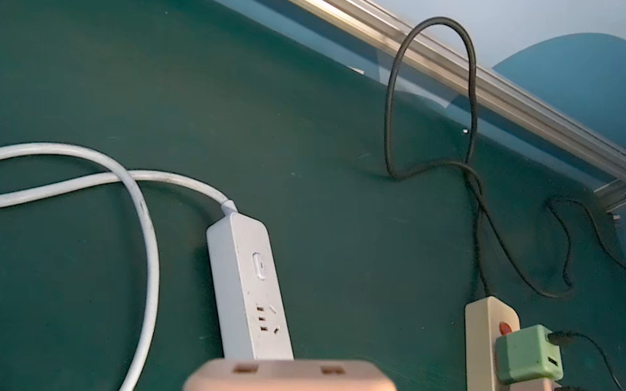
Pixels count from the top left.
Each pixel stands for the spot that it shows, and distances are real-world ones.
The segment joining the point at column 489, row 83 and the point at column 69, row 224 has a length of 47.6 cm.
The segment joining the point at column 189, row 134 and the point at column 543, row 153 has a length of 56.1 cm.
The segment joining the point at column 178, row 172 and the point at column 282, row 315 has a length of 13.0 cm.
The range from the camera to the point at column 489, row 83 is 54.0 cm.
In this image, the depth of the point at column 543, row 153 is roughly 68.9 cm.
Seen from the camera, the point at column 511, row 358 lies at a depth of 38.2 cm.
